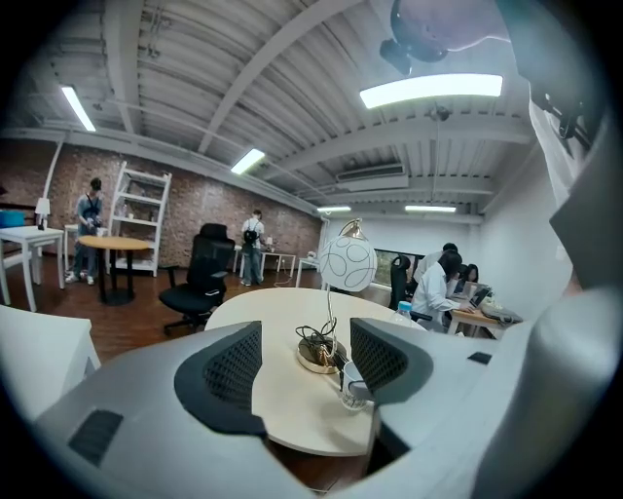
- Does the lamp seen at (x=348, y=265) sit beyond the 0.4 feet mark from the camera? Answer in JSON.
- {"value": true}
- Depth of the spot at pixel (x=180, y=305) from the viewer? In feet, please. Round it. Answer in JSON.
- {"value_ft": 3}
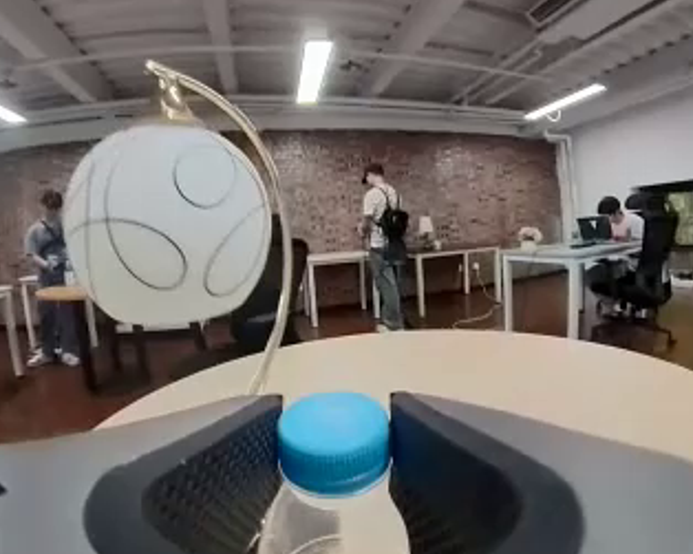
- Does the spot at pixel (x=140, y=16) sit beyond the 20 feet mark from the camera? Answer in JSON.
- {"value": false}
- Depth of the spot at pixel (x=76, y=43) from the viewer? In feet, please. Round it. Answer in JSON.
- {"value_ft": 7}
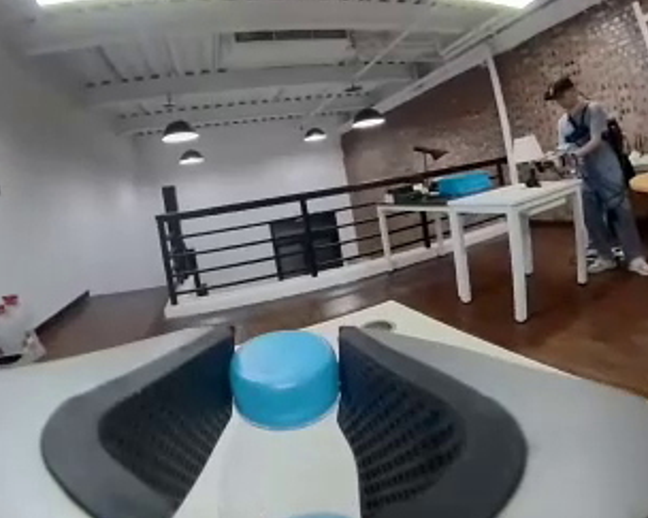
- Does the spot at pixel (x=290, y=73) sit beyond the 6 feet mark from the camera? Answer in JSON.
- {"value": true}
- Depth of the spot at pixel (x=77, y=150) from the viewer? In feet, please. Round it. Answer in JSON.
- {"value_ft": 11}
